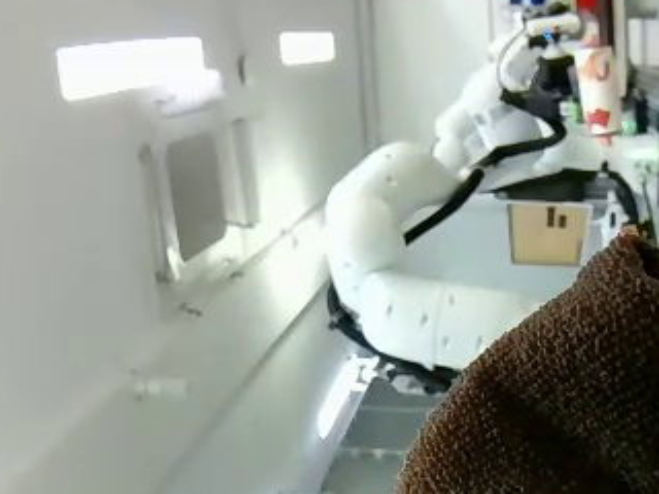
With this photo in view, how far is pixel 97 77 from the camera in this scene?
2591 millimetres

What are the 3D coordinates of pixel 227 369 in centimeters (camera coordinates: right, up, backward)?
(-49.0, -57.5, -353.3)

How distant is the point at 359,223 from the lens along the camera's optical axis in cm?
105.1

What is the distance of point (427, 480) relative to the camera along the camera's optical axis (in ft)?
0.397

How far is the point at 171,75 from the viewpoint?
10.187 ft

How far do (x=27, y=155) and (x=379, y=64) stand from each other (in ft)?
13.608

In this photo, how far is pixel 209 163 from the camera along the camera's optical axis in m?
3.427

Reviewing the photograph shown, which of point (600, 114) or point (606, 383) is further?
point (600, 114)

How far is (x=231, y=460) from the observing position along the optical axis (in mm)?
3506

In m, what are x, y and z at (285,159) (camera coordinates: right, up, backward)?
(-0.257, 0.504, -4.311)

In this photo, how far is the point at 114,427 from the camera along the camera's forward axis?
8.576ft

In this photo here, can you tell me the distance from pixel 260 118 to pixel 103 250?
5.132 ft

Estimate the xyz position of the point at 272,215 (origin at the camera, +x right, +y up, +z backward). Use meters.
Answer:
(-0.310, 0.177, -4.110)

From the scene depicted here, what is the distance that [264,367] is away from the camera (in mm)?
3949

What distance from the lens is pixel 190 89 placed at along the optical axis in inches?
128.36

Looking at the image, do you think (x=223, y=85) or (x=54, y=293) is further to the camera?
(x=223, y=85)

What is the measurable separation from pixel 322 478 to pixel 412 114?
2.966 meters

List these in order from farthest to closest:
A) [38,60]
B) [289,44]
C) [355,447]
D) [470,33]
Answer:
[470,33] > [355,447] > [289,44] > [38,60]

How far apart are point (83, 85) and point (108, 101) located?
0.157m

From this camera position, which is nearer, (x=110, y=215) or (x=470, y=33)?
(x=110, y=215)

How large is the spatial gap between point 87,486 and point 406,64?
14.590 ft

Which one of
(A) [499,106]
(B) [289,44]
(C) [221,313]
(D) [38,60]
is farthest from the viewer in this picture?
(B) [289,44]

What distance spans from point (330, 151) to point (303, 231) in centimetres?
75.6
